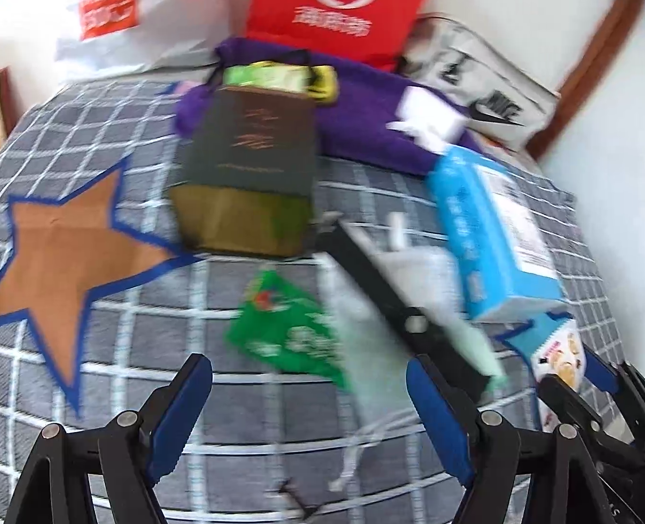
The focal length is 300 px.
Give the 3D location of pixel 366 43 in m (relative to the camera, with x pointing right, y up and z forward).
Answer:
(0.066, 0.315, 0.337)

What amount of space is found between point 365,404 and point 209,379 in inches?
3.82

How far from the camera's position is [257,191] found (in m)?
0.14

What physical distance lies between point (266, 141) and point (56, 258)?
163 mm

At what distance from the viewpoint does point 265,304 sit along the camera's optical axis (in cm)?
16.9

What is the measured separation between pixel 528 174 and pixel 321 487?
0.59 metres

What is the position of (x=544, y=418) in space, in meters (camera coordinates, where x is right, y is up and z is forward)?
(0.203, -0.136, 0.182)

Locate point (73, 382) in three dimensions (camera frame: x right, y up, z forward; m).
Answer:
(-0.139, -0.065, 0.111)

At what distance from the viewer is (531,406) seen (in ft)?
0.62

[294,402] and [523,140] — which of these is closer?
[294,402]

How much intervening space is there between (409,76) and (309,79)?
0.770ft

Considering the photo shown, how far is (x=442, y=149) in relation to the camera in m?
0.30

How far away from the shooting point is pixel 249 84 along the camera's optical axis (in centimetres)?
23.5

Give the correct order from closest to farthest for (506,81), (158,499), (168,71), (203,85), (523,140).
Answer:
(158,499) < (203,85) < (168,71) < (506,81) < (523,140)

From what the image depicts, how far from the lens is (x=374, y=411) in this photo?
0.16 metres

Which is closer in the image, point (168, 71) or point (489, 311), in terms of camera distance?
point (489, 311)

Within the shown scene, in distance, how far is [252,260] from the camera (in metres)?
0.19

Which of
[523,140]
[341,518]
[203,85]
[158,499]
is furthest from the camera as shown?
[523,140]

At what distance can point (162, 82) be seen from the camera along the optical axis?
270 millimetres

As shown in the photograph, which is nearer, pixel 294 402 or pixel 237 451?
pixel 237 451

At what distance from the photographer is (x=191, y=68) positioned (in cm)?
30.4

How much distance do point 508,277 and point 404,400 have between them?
11.0cm

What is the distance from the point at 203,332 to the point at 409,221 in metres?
0.19
